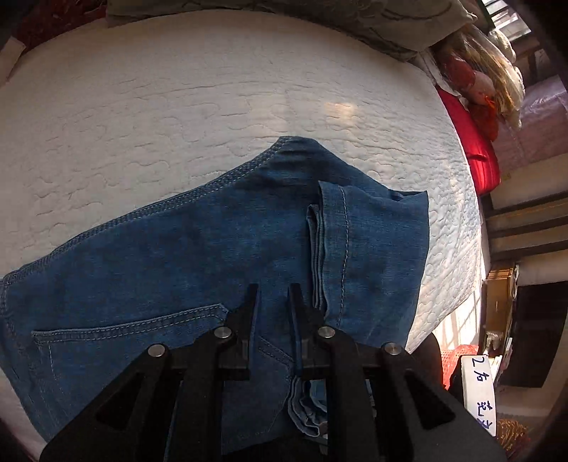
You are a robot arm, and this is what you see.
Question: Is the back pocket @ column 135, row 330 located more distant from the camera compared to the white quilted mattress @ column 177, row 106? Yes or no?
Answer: no

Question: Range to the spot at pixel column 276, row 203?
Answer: 13.8 cm

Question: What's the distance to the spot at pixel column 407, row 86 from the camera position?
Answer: 31.0 cm

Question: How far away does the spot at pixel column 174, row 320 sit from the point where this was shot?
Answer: 11.1 cm

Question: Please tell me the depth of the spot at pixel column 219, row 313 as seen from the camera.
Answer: 11.9 cm

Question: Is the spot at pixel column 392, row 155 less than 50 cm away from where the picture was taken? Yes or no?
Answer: yes

